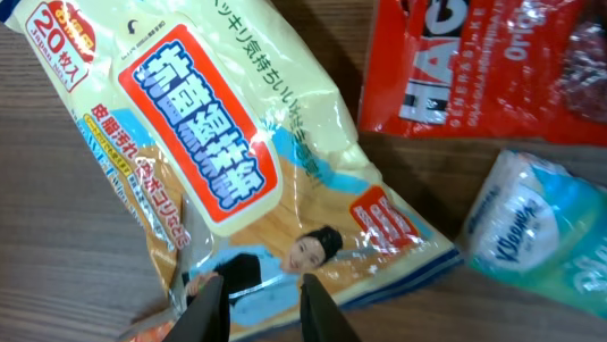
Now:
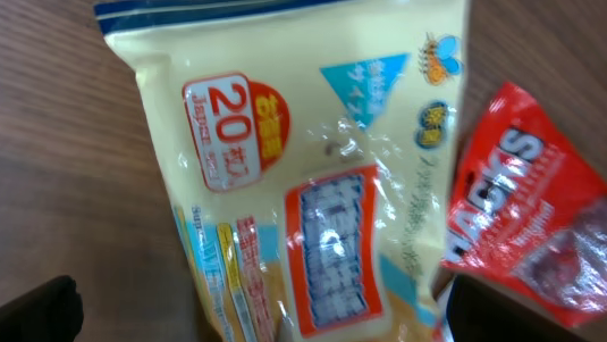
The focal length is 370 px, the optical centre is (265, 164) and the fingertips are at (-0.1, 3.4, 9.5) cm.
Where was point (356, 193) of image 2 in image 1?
[185, 59]
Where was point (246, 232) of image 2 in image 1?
[104, 118]
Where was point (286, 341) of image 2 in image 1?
[194, 222]
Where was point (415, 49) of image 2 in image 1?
out of view
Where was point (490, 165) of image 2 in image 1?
out of view
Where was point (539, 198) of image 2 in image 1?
out of view
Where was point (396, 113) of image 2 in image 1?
out of view
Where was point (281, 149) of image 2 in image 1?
[92, 42]
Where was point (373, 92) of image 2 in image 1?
out of view
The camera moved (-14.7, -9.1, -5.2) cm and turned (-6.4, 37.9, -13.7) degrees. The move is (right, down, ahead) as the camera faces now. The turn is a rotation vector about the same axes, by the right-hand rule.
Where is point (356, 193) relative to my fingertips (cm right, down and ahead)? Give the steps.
In image 1: (185, 59)
Lens distortion: small
Without the rotation = (185, 59) rotated by (6.4, -37.9, 13.7) degrees = (-130, -119)
Parallax in x = -130 − 356 = -486 px
Pixels from centre = -130 − 265 = -395 px
Depth = (focal length × move right − pixels from centre × move ahead) ÷ parallax = (370 × (-14.7) − (-395) × (-5.2)) ÷ (-486) = (-5439 − 2054) ÷ (-486) = -7493 ÷ (-486) = 15.4 cm
Right of the camera = (x − centre x) × depth ÷ focal length = (356 − 265) × 15.4 ÷ 370 = 3.8 cm
Down from the camera = (y − centre y) × depth ÷ focal length = (193 − 164) × 15.4 ÷ 370 = 1.2 cm
From the fingertips = (right, down, depth) − fingertips = (3.8, 1.2, 15.4) − (-0.1, 3.4, 9.5) = (3.9, -2.2, 5.9) cm
If I closed now, would that point be between the fingertips? no
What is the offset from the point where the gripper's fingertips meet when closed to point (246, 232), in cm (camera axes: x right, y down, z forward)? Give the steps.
In image 1: (104, 118)
Lens distortion: small
Without the rotation = (104, 118) rotated by (6.4, -37.9, 13.7) degrees = (-382, -110)
Parallax in x = -382 − 246 = -628 px
Pixels from centre = -382 − 265 = -647 px
Depth = (focal length × move right − pixels from centre × move ahead) ÷ parallax = (370 × (-14.7) − (-647) × (-5.2)) ÷ (-628) = (-5439 − 3364.4) ÷ (-628) = -8803.4 ÷ (-628) = 14.0 cm
Right of the camera = (x − centre x) × depth ÷ focal length = (246 − 265) × 14.0 ÷ 370 = -0.7 cm
Down from the camera = (y − centre y) × depth ÷ focal length = (232 − 164) × 14.0 ÷ 370 = 2.6 cm
From the fingertips = (right, down, depth) − fingertips = (-0.7, 2.6, 14.0) − (-0.1, 3.4, 9.5) = (-0.6, -0.8, 4.5) cm
If I closed now, would that point be between the fingertips? no
